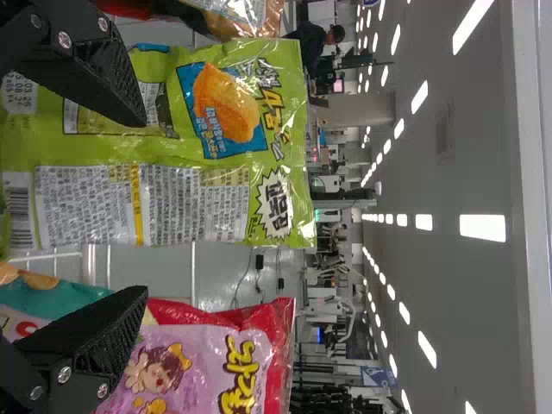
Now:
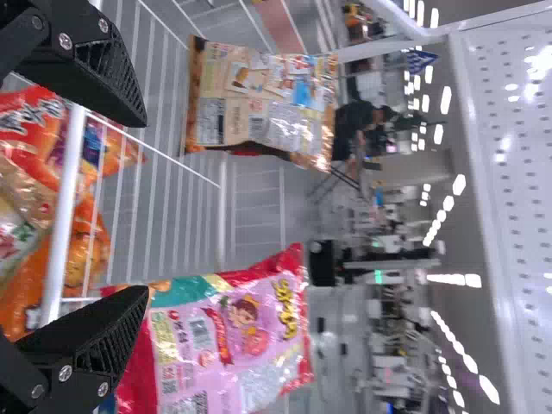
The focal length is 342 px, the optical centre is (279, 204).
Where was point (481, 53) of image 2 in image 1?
out of view
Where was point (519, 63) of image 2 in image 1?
out of view
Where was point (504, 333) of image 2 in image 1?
[537, 321]
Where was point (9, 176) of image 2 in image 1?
out of view
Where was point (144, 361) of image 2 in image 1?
out of view
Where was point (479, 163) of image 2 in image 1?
[525, 47]
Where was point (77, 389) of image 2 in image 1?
on the gripper
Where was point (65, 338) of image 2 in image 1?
on the gripper
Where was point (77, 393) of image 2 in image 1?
on the gripper
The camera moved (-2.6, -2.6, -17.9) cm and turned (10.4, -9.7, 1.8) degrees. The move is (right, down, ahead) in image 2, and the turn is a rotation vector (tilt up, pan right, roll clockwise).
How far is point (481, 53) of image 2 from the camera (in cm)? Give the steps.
In image 1: out of view, so can't triangulate
Depth by eye ≈ 43.6 cm
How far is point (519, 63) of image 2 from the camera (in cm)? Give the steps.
In image 1: out of view, so can't triangulate
Depth by eye ≈ 41.8 cm
